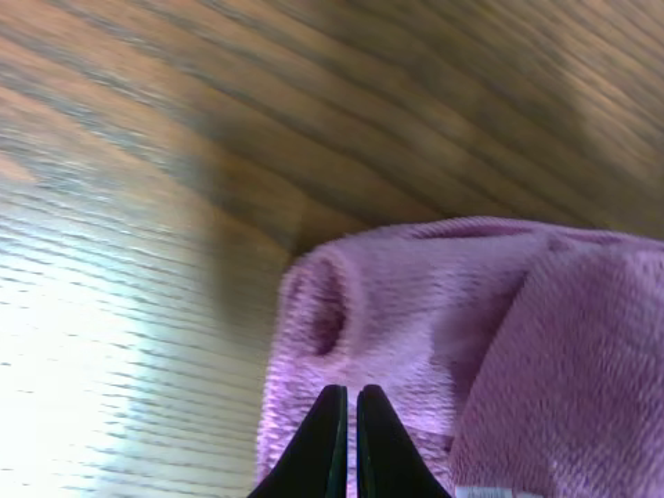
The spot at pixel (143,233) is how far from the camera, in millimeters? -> That's 134 mm.
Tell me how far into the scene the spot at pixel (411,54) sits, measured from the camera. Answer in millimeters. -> It's roughly 144 mm from the lens.
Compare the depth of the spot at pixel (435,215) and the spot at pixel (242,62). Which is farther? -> The spot at pixel (435,215) is more distant.
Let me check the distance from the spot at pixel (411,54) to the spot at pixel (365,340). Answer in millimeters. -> It's about 92 mm.
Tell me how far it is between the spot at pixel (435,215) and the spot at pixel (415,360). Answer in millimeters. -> About 51 mm apart.
